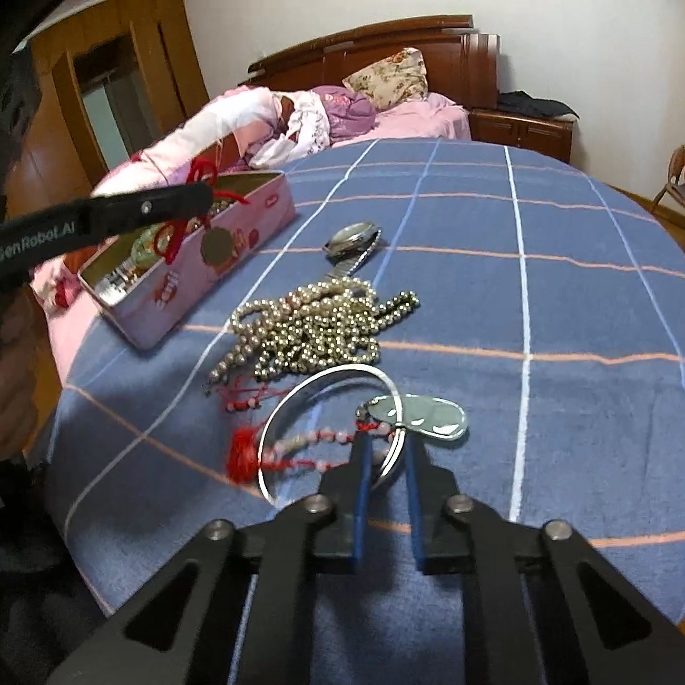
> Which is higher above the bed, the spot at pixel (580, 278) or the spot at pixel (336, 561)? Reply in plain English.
The one that's higher is the spot at pixel (336, 561).
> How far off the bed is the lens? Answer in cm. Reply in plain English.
The lens's height over the bed is 12.2 cm.
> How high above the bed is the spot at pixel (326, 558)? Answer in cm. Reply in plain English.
Measured up from the bed, the spot at pixel (326, 558) is at 4.8 cm.
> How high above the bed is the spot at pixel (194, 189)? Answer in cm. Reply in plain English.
Relative to the bed, the height of the spot at pixel (194, 189) is 9.3 cm.
